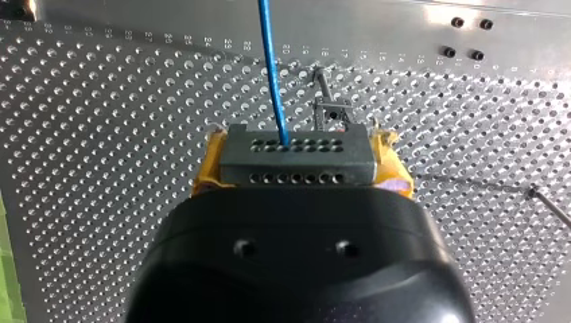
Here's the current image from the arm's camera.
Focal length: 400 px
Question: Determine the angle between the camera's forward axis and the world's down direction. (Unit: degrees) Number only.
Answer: 27

